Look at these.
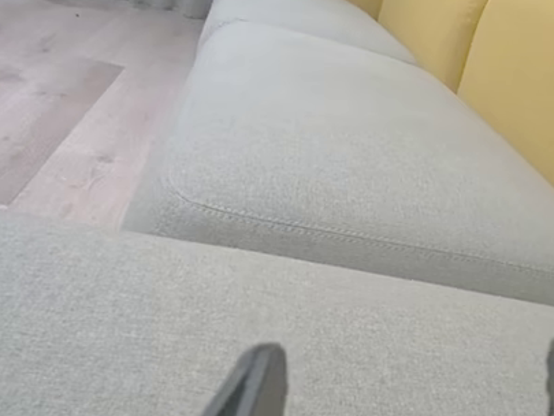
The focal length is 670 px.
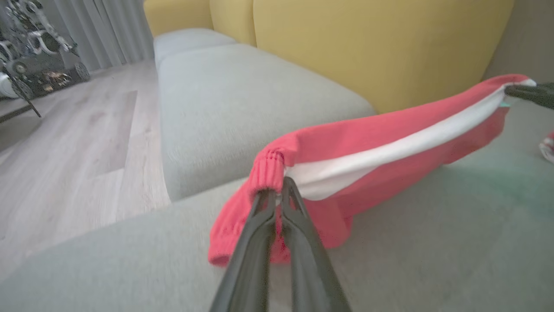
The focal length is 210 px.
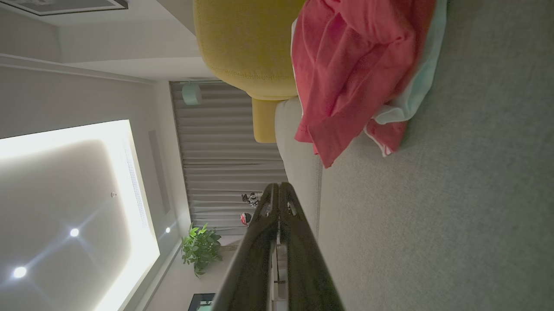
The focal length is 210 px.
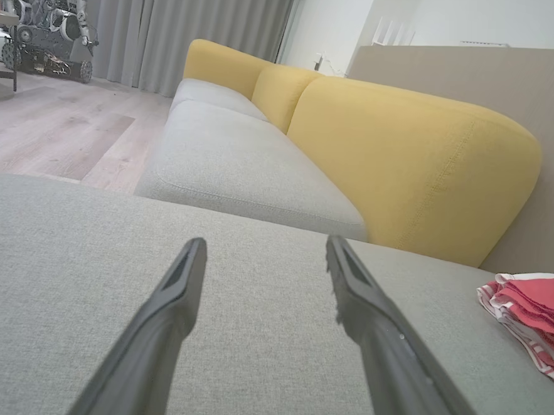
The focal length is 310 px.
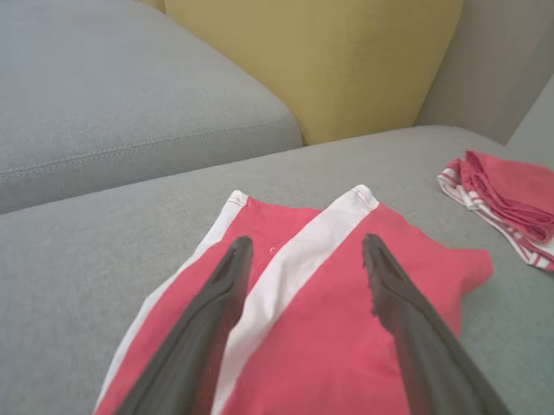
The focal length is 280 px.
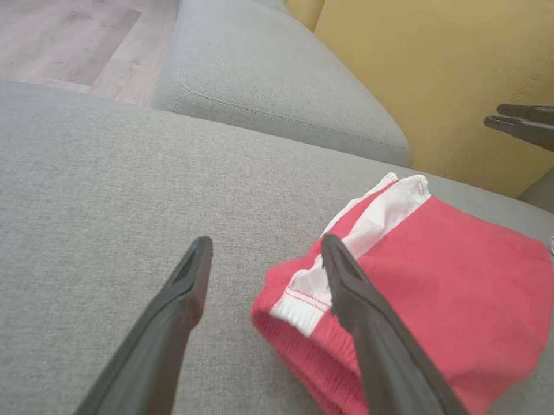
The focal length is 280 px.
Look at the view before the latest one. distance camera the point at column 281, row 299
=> It's 0.18 metres away.
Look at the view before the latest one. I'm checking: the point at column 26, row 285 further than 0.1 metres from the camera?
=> Yes.
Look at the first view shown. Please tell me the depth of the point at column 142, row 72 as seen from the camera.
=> Roughly 2.46 metres from the viewpoint.
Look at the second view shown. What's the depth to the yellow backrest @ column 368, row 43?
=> About 0.57 metres.
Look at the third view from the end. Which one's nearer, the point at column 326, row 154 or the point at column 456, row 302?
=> Should be the point at column 456, row 302.
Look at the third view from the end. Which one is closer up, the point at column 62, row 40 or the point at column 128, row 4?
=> The point at column 62, row 40, by the look of it.
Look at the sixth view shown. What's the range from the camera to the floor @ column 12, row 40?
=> 1.04 metres or so.
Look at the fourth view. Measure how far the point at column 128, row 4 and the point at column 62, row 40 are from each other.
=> They're about 0.82 metres apart.
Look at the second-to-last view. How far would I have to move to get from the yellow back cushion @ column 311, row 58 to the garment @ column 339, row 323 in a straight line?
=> roughly 0.53 metres
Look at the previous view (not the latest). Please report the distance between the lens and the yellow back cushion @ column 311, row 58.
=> 0.56 metres or so.
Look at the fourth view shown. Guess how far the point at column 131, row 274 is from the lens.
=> Maybe 0.28 metres.
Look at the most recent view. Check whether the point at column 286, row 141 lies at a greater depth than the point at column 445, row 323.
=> Yes.
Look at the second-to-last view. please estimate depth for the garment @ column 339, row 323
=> 0.18 metres.
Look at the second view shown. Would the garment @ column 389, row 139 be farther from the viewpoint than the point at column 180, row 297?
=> No.
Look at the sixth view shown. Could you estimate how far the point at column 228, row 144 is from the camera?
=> Roughly 0.31 metres from the viewpoint.
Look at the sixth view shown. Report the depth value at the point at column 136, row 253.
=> Roughly 0.17 metres.
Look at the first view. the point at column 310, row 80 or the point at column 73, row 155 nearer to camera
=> Looks like the point at column 310, row 80.
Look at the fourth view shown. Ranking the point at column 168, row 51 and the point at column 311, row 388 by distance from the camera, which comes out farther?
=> The point at column 168, row 51 is the more distant one.
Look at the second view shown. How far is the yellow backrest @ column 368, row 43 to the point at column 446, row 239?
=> That's roughly 0.56 metres.
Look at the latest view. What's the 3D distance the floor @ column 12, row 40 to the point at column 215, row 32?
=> Around 1.01 metres.
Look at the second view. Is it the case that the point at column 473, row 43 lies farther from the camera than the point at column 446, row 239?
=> Yes.
